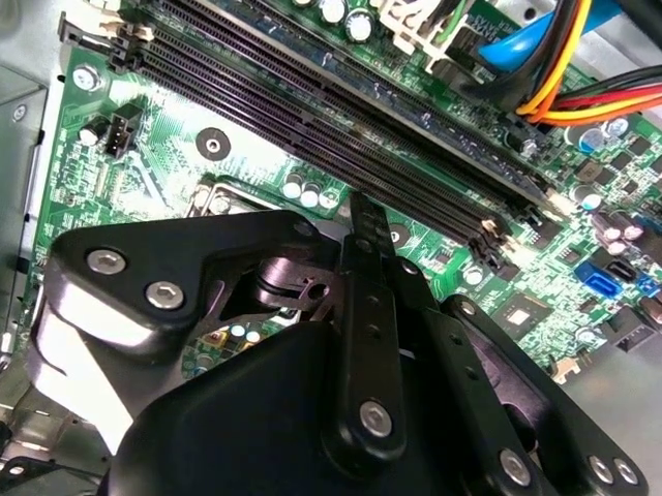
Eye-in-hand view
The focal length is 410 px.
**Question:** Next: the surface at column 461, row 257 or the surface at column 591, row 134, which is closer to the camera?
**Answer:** The surface at column 591, row 134.

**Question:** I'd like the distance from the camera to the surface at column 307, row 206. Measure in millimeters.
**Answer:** Approximately 151 mm.

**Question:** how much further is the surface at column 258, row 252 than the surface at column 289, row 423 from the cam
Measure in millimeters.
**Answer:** Approximately 34 mm.

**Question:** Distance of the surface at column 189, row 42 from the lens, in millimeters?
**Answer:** Approximately 122 mm.

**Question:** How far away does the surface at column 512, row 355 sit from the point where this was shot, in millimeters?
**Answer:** Approximately 110 mm.

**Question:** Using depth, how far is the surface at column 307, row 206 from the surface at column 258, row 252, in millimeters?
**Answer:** Approximately 55 mm.

